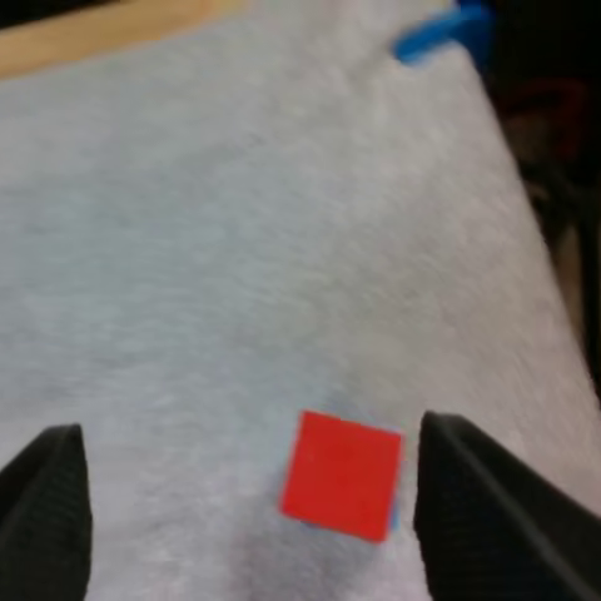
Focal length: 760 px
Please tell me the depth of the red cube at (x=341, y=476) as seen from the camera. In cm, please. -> roughly 28.1 cm
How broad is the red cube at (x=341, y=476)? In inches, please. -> roughly 1.5 in
